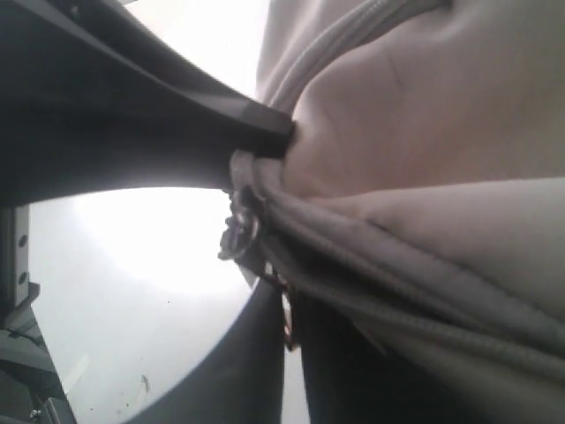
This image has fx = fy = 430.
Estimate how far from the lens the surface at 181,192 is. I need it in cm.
52.8 centimetres.

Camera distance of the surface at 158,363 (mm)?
369 millimetres.

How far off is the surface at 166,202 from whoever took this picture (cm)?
53.3 centimetres.

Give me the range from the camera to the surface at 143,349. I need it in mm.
391 millimetres.

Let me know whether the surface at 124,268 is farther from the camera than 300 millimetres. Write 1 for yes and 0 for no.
1

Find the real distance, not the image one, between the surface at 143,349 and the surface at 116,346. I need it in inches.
1.7 inches.

